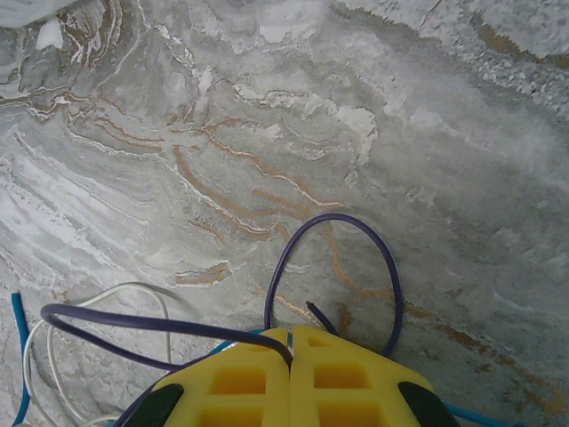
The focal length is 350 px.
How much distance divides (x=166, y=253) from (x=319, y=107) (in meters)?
0.077

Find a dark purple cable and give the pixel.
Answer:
(342,216)

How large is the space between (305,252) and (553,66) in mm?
79

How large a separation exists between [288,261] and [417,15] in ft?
0.264

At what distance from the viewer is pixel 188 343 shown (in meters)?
0.124

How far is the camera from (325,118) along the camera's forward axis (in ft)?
0.351

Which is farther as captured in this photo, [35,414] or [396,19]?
[35,414]

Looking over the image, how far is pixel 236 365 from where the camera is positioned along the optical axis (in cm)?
7.1

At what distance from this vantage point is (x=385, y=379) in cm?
6.5

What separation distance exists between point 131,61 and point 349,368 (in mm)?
144

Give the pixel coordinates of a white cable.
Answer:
(133, 286)

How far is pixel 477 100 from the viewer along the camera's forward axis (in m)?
0.089

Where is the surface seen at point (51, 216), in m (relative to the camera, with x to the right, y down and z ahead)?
(-0.110, 0.001, 0.162)

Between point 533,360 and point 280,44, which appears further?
point 280,44

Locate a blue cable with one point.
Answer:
(24, 340)

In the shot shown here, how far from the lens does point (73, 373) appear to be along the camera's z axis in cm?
14.9

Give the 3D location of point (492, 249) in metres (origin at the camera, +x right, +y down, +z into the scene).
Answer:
(0.052, 0.009, 0.086)

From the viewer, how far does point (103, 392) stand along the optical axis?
0.141 metres

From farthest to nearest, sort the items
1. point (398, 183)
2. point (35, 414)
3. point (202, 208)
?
1. point (35, 414)
2. point (202, 208)
3. point (398, 183)

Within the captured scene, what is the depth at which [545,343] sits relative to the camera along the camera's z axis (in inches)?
3.18
